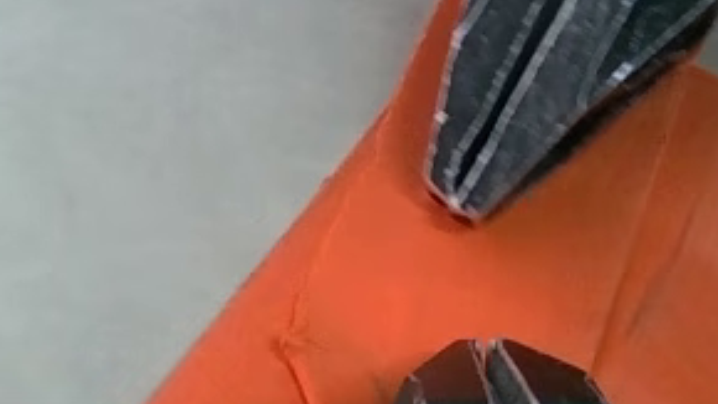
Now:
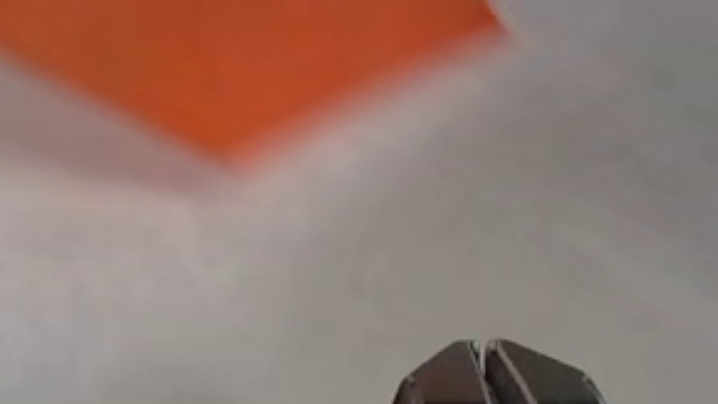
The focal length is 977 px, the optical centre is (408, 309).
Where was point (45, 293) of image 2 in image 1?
out of view
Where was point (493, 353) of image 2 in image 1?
on the gripper
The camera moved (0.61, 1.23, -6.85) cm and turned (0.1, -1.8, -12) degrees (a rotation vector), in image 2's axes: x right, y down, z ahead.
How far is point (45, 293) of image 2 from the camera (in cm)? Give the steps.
Match in image 1: out of view, so can't triangulate
Estimated depth ≈ 15.4 cm
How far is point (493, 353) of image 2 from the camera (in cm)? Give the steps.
Match in image 1: it moves with the camera, so can't triangulate
Estimated depth ≈ 8.8 cm
